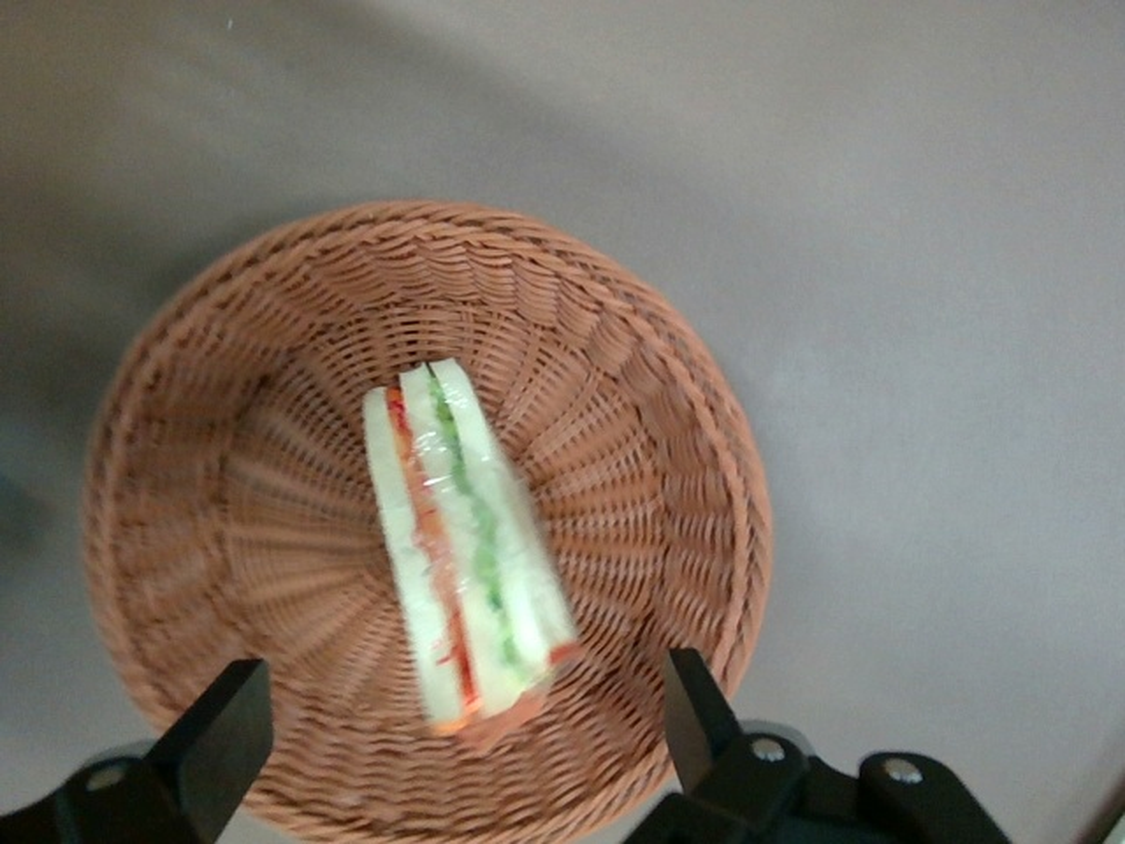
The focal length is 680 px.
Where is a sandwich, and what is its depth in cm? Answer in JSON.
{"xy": [466, 554], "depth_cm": 24.2}
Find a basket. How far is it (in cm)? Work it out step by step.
Position in the image: (704, 440)
Endpoints: (85, 522), (770, 522)
Size in the image = 770 − 85 = 685 px
Physical size ≈ 28.7 cm
Distance from the camera = focal length × physical size ÷ size in the image = 680 × 28.7 ÷ 685 = 28.5 cm
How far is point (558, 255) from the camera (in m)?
0.271
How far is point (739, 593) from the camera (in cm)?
28.3
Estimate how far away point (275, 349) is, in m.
0.308
